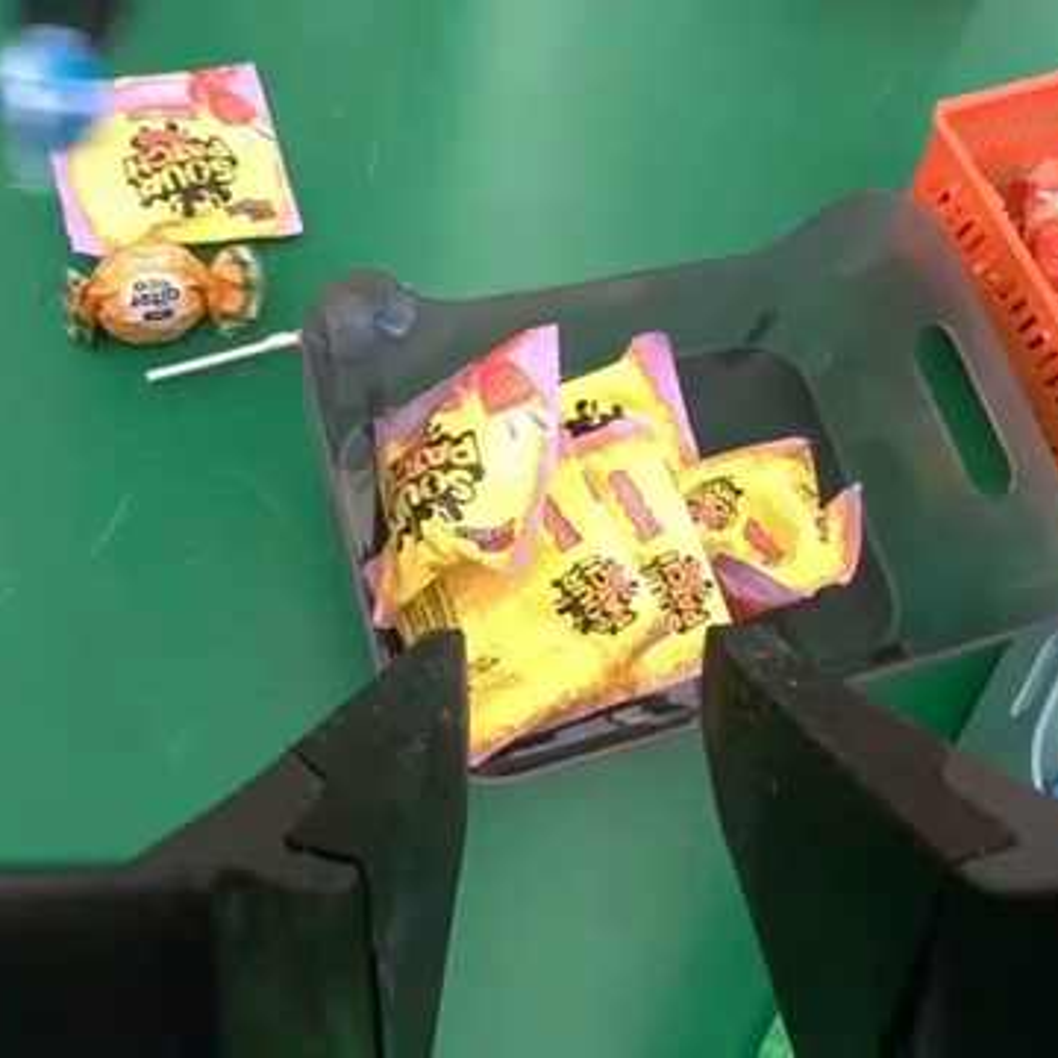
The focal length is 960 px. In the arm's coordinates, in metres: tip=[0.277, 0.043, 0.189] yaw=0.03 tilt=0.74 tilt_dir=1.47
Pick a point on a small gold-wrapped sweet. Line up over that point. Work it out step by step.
Small gold-wrapped sweet: pixel (157, 292)
Where the gripper would land: (446, 822)
Gap right in the image ≈ -0.099 m
Gap up in the image ≈ 0.161 m
Image right, in the arm's axes = (cos(yaw), sin(yaw)) = (cos(0.03), sin(0.03)) = (1.000, 0.030)
Image up, in the arm's axes = (-sin(yaw), cos(yaw)) = (-0.030, 1.000)
Move = gap right · image right + gap up · image up = -0.099 · (1.000, 0.030) + 0.161 · (-0.030, 1.000) = (-0.104, 0.158) m
New position = tip + move = (0.277, 0.043) + (-0.104, 0.158) = (0.173, 0.201) m
Distance to move = √((-0.104)² + 0.158²) = 0.189 m
Lined up already (within 0.02 m)? 0.189 ≥ 0.02, so no
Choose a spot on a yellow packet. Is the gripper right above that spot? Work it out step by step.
Yellow packet: pixel (177, 154)
Where the gripper would land: (446, 822)
Gap right in the image ≈ -0.102 m
Gap up in the image ≈ 0.226 m
Image right, in the arm's axes = (cos(yaw), sin(yaw)) = (cos(0.03), sin(0.03)) = (1.000, 0.030)
Image up, in the arm's axes = (-sin(yaw), cos(yaw)) = (-0.030, 1.000)
Move = gap right · image right + gap up · image up = -0.102 · (1.000, 0.030) + 0.226 · (-0.030, 1.000) = (-0.109, 0.223) m
New position = tip + move = (0.277, 0.043) + (-0.109, 0.223) = (0.168, 0.266) m
Distance to move = √((-0.109)² + 0.223²) = 0.248 m
Lined up (within 0.02 m)? 0.248 ≥ 0.02, so no
